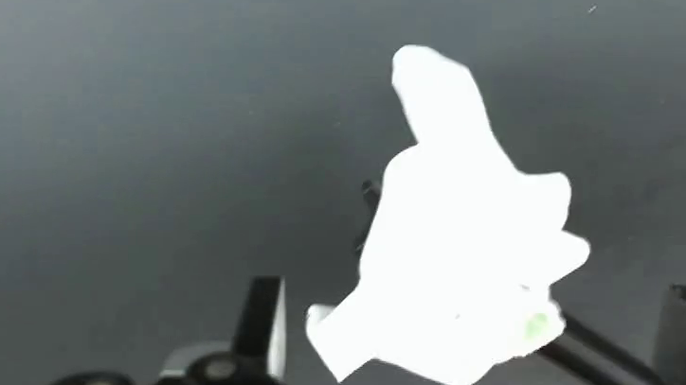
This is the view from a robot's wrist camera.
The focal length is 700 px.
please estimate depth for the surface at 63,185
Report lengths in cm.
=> In camera coordinates, the surface at 63,185 has a depth of 49.5 centimeters.
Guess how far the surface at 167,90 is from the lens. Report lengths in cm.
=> Relative to the camera, the surface at 167,90 sits at a depth of 47.5 centimeters.
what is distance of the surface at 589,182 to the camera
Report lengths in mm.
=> The camera is separated from the surface at 589,182 by 509 millimeters.
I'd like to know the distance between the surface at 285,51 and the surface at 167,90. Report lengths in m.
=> The distance of the surface at 285,51 from the surface at 167,90 is about 0.085 meters.
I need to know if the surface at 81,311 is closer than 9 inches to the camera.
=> no
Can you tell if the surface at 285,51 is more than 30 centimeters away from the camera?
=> yes
